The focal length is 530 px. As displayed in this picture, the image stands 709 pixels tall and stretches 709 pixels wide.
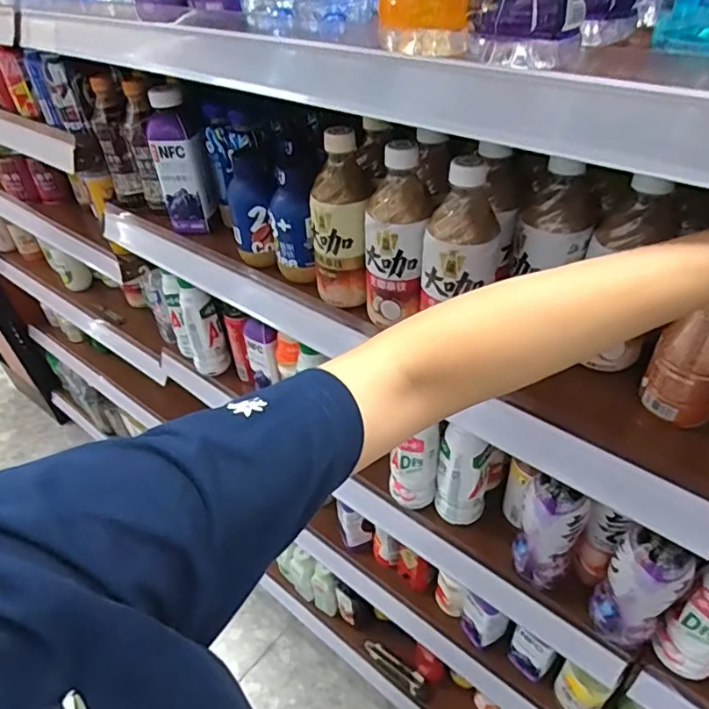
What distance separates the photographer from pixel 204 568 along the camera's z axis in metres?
0.220

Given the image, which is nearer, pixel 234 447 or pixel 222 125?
pixel 234 447

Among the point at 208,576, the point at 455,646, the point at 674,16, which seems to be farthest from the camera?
the point at 455,646

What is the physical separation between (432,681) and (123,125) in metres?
1.238

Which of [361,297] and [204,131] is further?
[204,131]

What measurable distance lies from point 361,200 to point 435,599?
0.762 m

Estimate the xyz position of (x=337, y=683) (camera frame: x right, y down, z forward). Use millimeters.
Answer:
(-44, 853, 1378)

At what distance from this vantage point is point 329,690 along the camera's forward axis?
1.372 meters

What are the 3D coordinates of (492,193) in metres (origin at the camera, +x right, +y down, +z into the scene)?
(0.128, -0.149, 0.493)

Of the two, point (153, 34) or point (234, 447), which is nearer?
point (234, 447)

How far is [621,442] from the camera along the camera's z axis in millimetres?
518

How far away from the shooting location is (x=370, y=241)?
1.708 feet

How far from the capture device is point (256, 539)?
0.768ft

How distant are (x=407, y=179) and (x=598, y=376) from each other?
0.261 metres

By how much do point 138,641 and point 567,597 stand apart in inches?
23.28

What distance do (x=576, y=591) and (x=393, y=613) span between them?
1.749 feet

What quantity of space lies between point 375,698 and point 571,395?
1.122 meters

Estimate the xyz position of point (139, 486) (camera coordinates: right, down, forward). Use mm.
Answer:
(-83, 51, 206)

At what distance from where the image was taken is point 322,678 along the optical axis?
54.88 inches

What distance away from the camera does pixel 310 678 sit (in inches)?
54.97

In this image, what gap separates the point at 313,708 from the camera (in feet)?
4.419

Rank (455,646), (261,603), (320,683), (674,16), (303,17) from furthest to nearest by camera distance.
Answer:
(261,603) > (320,683) > (455,646) > (303,17) > (674,16)

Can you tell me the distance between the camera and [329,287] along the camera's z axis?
1.960 ft
